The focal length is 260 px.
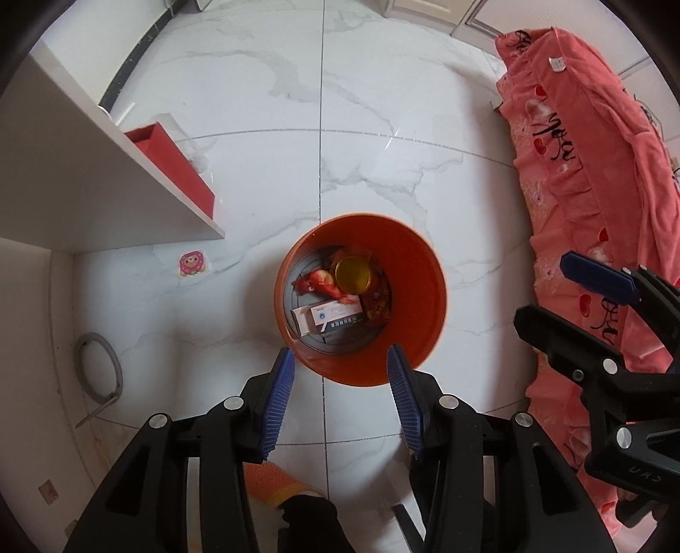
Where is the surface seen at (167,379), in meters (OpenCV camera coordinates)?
(-0.410, 0.211, 0.502)

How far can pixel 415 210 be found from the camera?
605mm

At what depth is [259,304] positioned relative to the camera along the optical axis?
1.787 ft

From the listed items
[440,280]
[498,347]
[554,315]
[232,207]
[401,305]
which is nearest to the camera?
[554,315]

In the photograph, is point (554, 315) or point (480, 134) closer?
point (554, 315)

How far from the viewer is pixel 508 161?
0.665 meters

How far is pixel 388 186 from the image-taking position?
1.958 feet

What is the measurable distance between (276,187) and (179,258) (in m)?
0.281

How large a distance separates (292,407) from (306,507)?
0.243m

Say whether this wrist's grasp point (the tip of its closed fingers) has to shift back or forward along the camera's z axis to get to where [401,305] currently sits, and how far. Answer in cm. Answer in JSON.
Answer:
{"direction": "forward", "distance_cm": 35.0}

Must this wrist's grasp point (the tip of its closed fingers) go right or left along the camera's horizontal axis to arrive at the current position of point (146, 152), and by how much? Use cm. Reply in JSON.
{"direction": "left", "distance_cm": 24.5}

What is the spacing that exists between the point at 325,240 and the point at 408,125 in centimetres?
46.4

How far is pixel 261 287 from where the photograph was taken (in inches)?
21.53

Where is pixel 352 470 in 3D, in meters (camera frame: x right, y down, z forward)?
(0.038, 0.463, 0.560)

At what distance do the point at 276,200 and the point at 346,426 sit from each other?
0.553 m

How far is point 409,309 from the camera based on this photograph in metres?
0.445

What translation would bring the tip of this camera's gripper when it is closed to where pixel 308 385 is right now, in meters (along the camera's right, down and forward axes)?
(-0.067, 0.174, 0.424)

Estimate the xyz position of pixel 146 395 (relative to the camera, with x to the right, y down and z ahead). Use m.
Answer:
(-0.486, 0.262, 0.488)

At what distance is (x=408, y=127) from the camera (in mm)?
614

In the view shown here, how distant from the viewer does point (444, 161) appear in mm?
624

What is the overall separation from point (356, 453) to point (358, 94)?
977 millimetres

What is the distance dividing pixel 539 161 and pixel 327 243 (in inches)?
25.26

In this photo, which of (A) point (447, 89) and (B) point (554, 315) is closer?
(B) point (554, 315)

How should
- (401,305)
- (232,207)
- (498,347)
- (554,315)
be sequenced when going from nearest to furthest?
(554,315) → (401,305) → (232,207) → (498,347)

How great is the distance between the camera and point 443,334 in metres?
0.605

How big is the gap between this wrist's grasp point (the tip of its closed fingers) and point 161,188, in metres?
0.301

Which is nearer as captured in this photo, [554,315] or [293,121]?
[554,315]
